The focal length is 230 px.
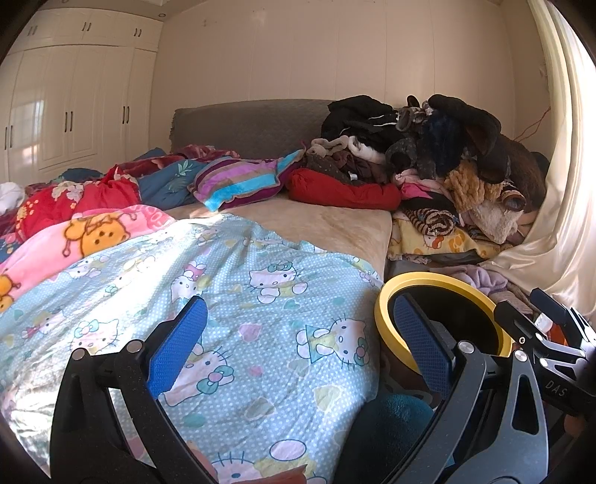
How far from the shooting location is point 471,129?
26.48 inches

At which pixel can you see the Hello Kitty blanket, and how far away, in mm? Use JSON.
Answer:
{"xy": [231, 305], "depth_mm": 350}

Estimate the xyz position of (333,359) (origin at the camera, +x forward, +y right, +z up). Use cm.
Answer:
(26.6, 4.6, -15.9)

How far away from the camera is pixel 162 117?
86.67 inches

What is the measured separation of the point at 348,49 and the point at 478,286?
1.888m

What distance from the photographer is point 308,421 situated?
0.600 ft

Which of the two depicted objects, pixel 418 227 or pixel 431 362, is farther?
pixel 418 227

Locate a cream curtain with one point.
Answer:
(559, 223)

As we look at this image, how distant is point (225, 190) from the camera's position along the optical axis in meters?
0.794

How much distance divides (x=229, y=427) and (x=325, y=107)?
1.790m

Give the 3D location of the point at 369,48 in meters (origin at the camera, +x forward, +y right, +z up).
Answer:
(1.315, 0.578, 1.528)

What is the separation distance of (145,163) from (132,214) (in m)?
0.861

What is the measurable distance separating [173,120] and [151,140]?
0.767 m

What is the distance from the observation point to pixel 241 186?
847mm

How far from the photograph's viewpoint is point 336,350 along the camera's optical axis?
0.279 m

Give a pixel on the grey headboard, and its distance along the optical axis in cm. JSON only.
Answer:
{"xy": [246, 123], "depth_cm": 167.1}

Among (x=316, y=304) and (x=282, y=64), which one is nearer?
(x=316, y=304)

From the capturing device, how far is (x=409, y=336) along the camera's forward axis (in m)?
0.089

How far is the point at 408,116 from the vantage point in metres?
0.933
